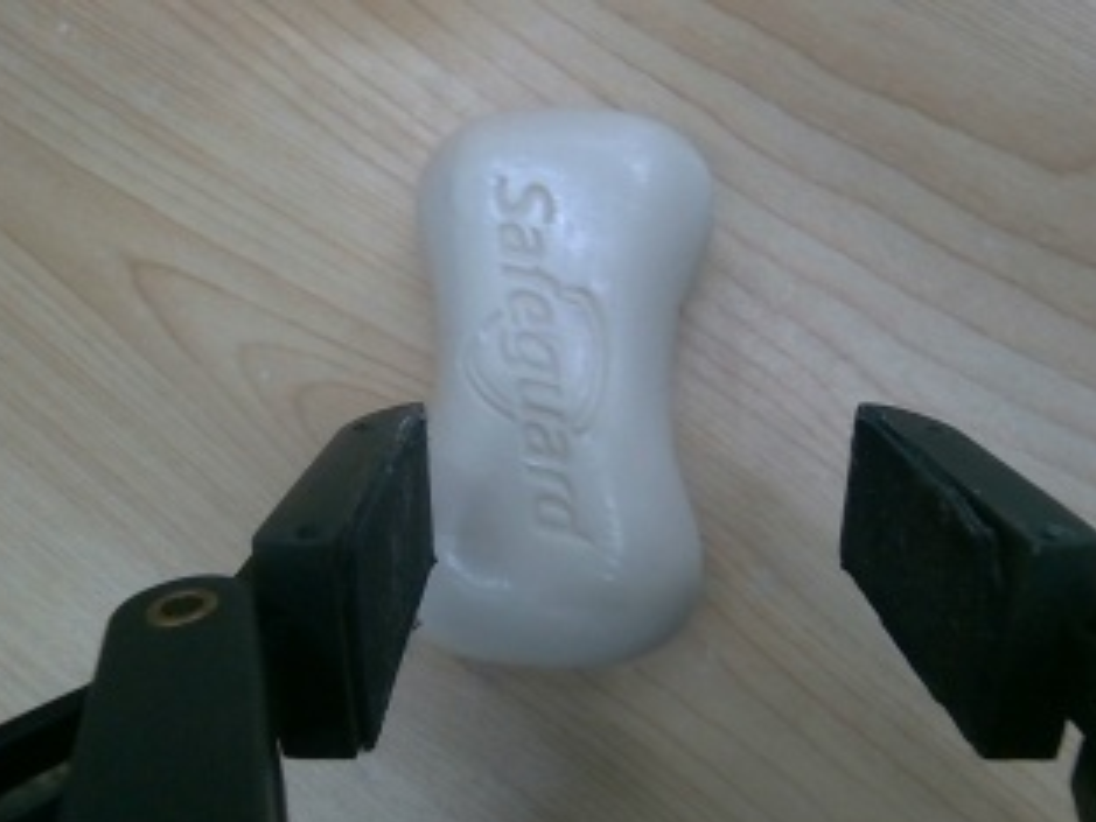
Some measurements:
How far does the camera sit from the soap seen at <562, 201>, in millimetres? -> 118
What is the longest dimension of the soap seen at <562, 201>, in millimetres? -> 89
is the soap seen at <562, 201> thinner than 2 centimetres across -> nope
